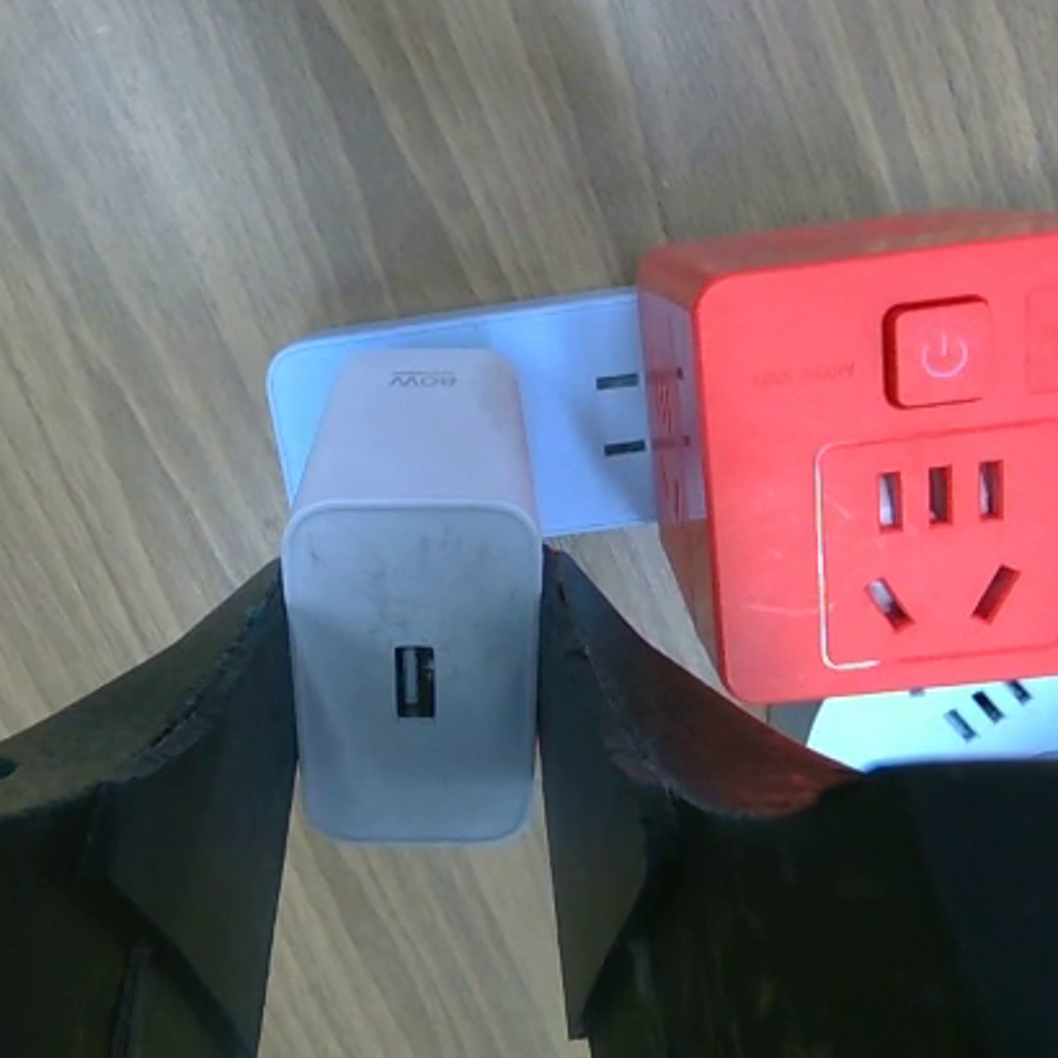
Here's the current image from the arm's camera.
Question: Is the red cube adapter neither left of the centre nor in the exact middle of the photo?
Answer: yes

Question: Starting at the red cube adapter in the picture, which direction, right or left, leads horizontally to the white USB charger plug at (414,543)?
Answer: left

